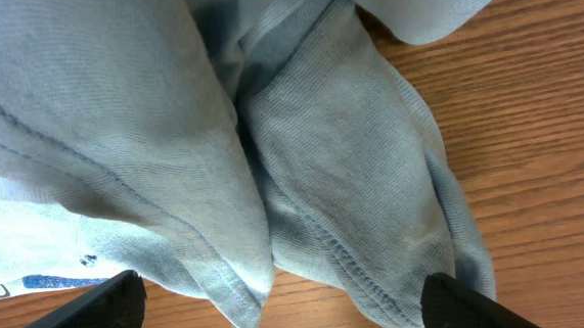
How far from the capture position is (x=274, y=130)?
0.10m

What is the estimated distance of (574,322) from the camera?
201mm

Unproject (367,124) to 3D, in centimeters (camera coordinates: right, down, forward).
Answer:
(2.2, -1.2, 10.0)

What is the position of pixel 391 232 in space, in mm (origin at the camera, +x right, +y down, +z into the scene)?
(32, 22, 107)

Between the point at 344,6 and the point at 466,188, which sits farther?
the point at 466,188

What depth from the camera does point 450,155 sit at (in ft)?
0.45

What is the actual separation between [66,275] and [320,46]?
0.557 ft

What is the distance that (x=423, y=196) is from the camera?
106mm

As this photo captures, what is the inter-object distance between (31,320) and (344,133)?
0.23 metres

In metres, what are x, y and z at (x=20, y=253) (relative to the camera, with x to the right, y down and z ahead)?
(-0.133, 0.044, 0.156)

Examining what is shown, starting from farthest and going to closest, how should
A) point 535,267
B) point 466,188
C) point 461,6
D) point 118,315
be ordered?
point 535,267 → point 466,188 → point 461,6 → point 118,315

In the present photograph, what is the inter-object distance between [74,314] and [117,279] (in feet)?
0.06

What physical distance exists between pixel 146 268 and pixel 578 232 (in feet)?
0.67

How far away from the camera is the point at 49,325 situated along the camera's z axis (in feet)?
0.20

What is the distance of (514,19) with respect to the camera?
0.11 meters

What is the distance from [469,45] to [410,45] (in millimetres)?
20

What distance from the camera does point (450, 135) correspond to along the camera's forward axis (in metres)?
0.13

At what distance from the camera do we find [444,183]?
111 millimetres

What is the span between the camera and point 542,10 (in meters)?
0.11

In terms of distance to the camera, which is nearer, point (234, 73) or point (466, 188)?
point (234, 73)

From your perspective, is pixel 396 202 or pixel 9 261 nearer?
pixel 396 202

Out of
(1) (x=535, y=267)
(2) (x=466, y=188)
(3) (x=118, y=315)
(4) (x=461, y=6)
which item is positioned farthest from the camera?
(1) (x=535, y=267)

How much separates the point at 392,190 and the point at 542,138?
0.08 m
